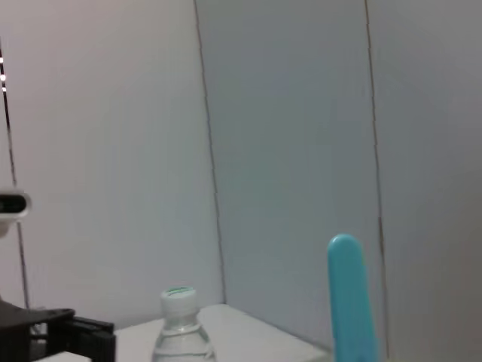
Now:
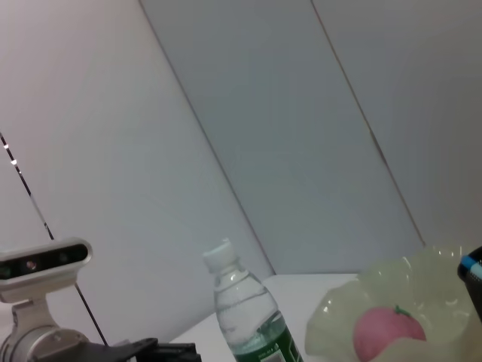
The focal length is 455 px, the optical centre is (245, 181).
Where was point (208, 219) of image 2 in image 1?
[181, 225]
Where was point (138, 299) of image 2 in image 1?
[81, 281]
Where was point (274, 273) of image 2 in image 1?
[224, 300]
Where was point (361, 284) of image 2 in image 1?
out of view
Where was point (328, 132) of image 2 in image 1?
[336, 193]
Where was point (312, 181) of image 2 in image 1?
[300, 232]
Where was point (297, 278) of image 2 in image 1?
[248, 319]
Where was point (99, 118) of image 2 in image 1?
[109, 84]
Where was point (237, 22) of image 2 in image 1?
[286, 46]
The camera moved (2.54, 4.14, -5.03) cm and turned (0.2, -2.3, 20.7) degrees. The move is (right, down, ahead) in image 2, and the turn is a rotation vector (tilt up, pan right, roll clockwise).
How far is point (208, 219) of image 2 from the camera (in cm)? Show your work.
Match in image 1: (181, 225)
Lens distortion: small
With the camera's turn undone = (181, 225) rotated by (-0.2, 2.3, -20.7) degrees = (219, 243)
Parallax in y = 243 − 219 = 24 px
Pixels from centre = 243 − 181 = 62 px
Depth = (focal length × move down − pixels from centre × move ahead) ÷ parallax = (455 × 4.14 − 62 × (-5.03)) ÷ 24 = (1883.7 − (-311.86)) ÷ 24 = 2195.56 ÷ 24 = 91.5 cm
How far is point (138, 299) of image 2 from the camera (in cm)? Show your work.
Match in image 1: (81, 281)
Lens distortion: small
With the camera's turn undone = (81, 281) rotated by (-0.2, 2.3, -20.7) degrees = (146, 329)
Parallax in y = 329 − 299 = 30 px
Pixels from centre = 329 − 181 = 148 px
Depth = (focal length × move down − pixels from centre × move ahead) ÷ parallax = (455 × 4.14 − 148 × (-5.03)) ÷ 30 = (1883.7 − (-744.44)) ÷ 30 = 2628.14 ÷ 30 = 87.6 cm
